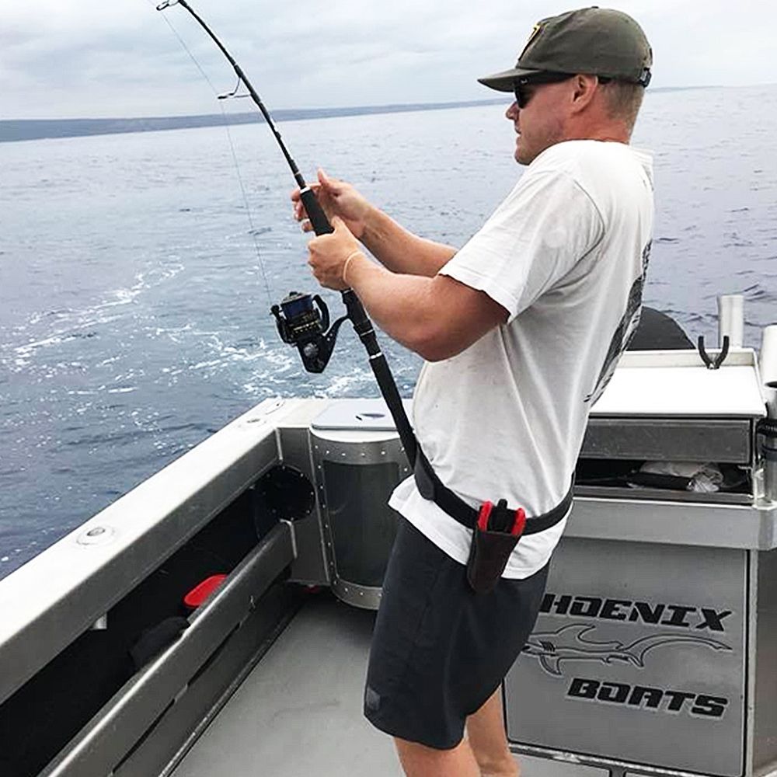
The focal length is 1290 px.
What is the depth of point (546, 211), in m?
1.81
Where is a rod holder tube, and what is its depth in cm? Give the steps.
Pixel: (731, 319)
Opposite edges: (730, 294), (732, 347)
Size in pixels = √((732 − 730)² + (347 − 294)²) = 53 px
Physical size ≈ 11.5 cm
Distance = focal length × physical size / size in pixels = 1290 × 11.5 / 53 = 279.9 cm
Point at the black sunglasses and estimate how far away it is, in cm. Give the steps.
Pixel: (541, 79)
Opposite edges: (513, 91), (611, 78)
Size in pixels = √((611 − 513)² + (91 − 78)²) = 99 px
Physical size ≈ 15.1 cm
Distance = focal length × physical size / size in pixels = 1290 × 15.1 / 99 = 196.8 cm
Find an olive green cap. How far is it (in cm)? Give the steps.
Pixel: (582, 49)
Opposite edges: (478, 78), (646, 40)
Size in pixels = √((646 − 478)² + (78 − 40)²) = 172 px
Physical size ≈ 25.8 cm
Distance = focal length × physical size / size in pixels = 1290 × 25.8 / 172 = 193.5 cm
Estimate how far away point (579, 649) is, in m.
2.44
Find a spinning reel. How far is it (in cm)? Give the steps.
Pixel: (307, 328)
Opposite edges: (288, 293), (325, 367)
Size in pixels = √((325 − 288)² + (367 − 293)²) = 83 px
Physical size ≈ 15.6 cm
Distance = focal length × physical size / size in pixels = 1290 × 15.6 / 83 = 242.5 cm
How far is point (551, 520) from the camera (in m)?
2.06
